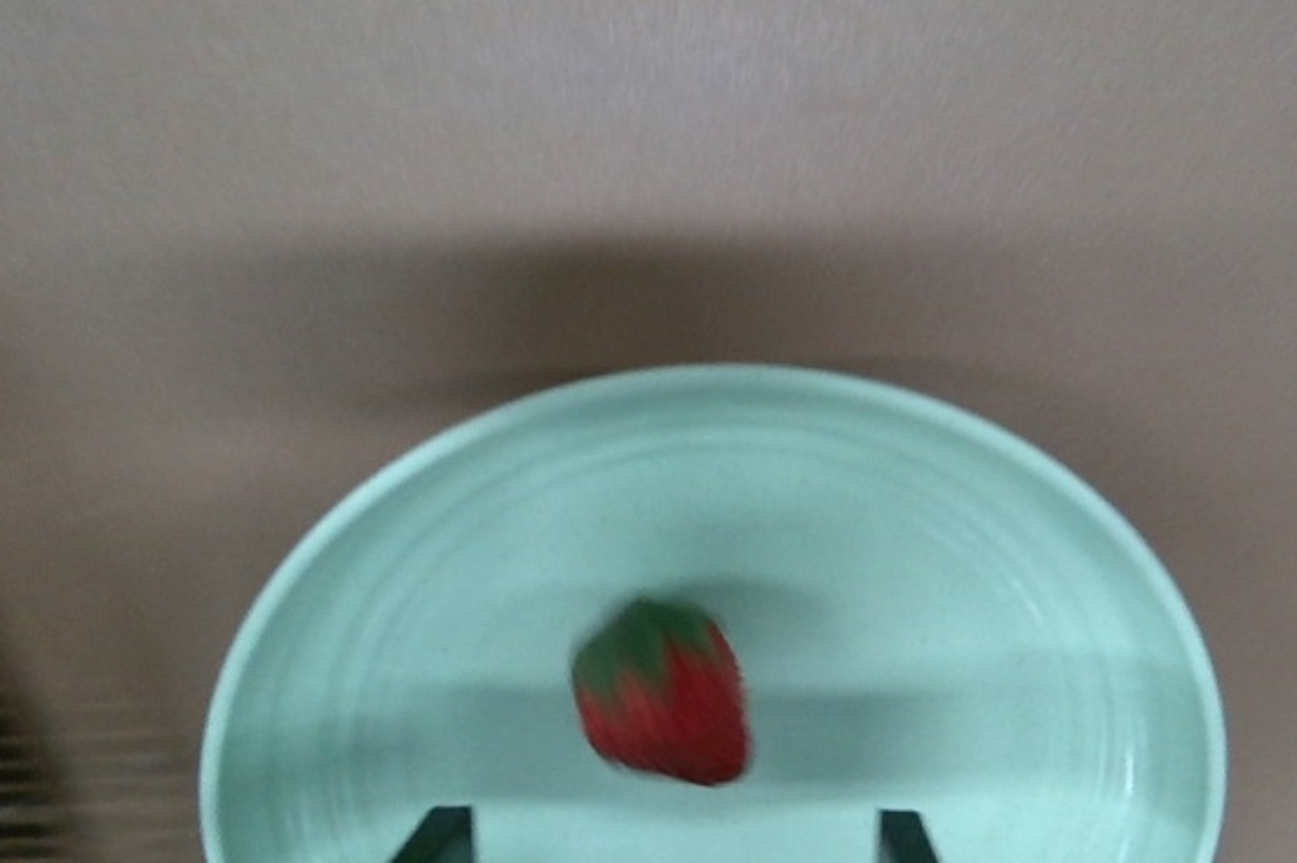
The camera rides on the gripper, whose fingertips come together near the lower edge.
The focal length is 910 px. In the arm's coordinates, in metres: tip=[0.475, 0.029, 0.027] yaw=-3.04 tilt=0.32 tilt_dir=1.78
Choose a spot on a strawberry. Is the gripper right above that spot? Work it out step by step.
Strawberry: at (660, 692)
Where the gripper would land: (677, 726)
Gap right in the picture ≈ -0.001 m
Gap up in the picture ≈ 0.029 m
Picture right, in the arm's axes = (cos(yaw), sin(yaw)) = (cos(-3.04), sin(-3.04)) = (-0.995, -0.101)
Picture up, in the arm's axes = (-sin(yaw), cos(yaw)) = (0.101, -0.995)
Move = gap right × picture right + gap up × picture up = -0.001 × (-0.995, -0.101) + 0.029 × (0.101, -0.995) = (0.004, -0.029) m
New position = tip + move = (0.475, 0.029) + (0.004, -0.029) = (0.479, 0.000) m
Length of the move = √(0.004² + (-0.029)²) = 0.029 m
Lined up (within 0.02 m)? 0.029 ≥ 0.02, so no
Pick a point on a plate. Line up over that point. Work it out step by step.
Plate: at (967, 646)
Where the gripper would land: (677, 726)
Gap right in the picture ≈ 0.061 m
Gap up in the picture ≈ 0.020 m
Picture right, in the arm's axes = (cos(yaw), sin(yaw)) = (cos(-3.04), sin(-3.04)) = (-0.995, -0.101)
Picture up, in the arm's axes = (-sin(yaw), cos(yaw)) = (0.101, -0.995)
Move = gap right × picture right + gap up × picture up = 0.061 × (-0.995, -0.101) + 0.020 × (0.101, -0.995) = (-0.059, -0.026) m
New position = tip + move = (0.475, 0.029) + (-0.059, -0.026) = (0.416, 0.003) m
Length of the move = √((-0.059)² + (-0.026)²) = 0.064 m
Lined up to begin with (within 0.02 m)? 0.064 ≥ 0.02, so no
